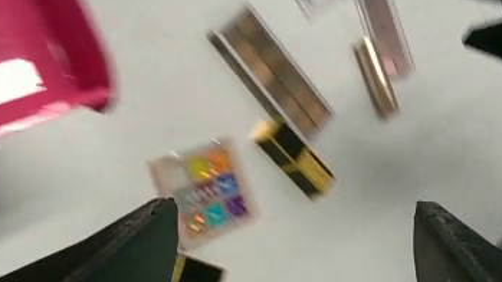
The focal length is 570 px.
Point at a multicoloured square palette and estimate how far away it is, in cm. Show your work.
Pixel: (203, 179)
Edges: (189, 151), (219, 235)
Size in pixels = √((219 - 189)² + (235 - 151)²) = 89 px
True size ≈ 6.9 cm
Distance from the camera = focal length · true size / size in pixels = 570 · 6.9 / 89 = 44.2 cm
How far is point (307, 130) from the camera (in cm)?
51.2
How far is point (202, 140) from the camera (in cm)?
44.8
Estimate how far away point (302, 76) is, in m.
0.521
